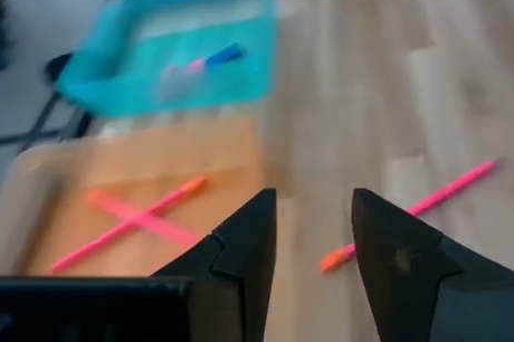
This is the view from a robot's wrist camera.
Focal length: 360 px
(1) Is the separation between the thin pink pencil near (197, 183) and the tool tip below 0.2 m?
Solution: no
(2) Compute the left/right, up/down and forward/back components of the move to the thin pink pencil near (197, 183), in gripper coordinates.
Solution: left: 0.103 m, down: 0.110 m and forward: 0.238 m
